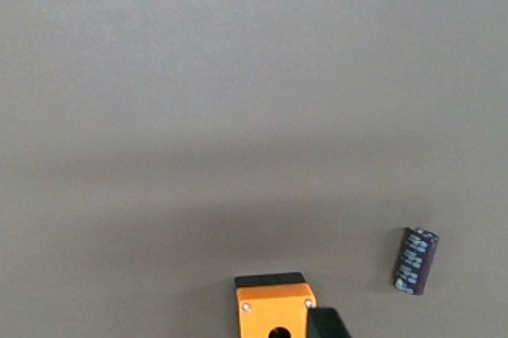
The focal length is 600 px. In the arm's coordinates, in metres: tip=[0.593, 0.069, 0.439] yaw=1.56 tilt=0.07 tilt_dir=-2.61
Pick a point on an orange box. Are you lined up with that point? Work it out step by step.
Orange box: at (272, 301)
Spot straight below the gripper: (177, 140)
Offset right in the picture ≈ 0.090 m
Offset up in the picture ≈ -0.147 m
Picture right, in the arm's axes = (cos(yaw), sin(yaw)) = (cos(1.56), sin(1.56)) = (0.011, 1.000)
Picture up, in the arm's axes = (-sin(yaw), cos(yaw)) = (-1.000, 0.011)
Move = offset right × picture right + offset up × picture up = 0.090 × (0.011, 1.000) + (-0.147) × (-1.000, 0.011) = (0.148, 0.088) m
Target = tip + move = (0.593, 0.069) + (0.148, 0.088) = (0.741, 0.157) m
Distance to move = √(0.148² + 0.088²) = 0.172 m
Lined up (within 0.02 m)? 0.172 ≥ 0.02, so no
